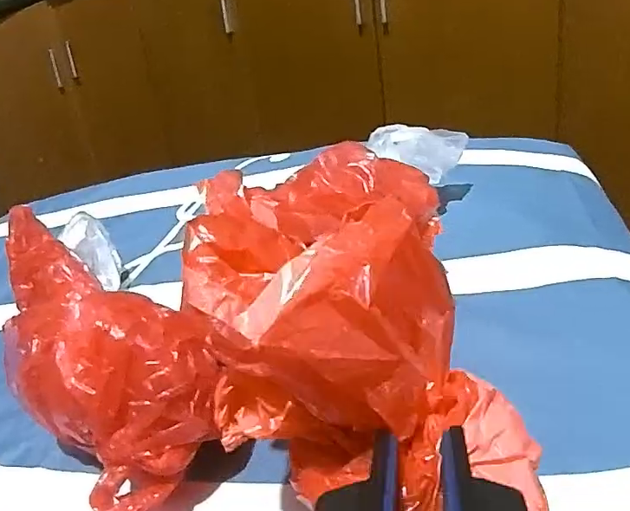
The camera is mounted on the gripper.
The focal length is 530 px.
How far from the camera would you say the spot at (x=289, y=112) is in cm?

130.3 cm, roughly.

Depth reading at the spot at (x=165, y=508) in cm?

Somewhere near 18.2 cm.

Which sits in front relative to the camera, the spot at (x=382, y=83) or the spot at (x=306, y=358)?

I'd say the spot at (x=306, y=358).

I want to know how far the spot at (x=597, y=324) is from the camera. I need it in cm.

Approximately 21.2 cm.

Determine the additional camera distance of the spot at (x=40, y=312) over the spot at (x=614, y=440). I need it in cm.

About 3.2 cm.

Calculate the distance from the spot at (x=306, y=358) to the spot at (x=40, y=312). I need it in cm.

Around 13.6 cm.

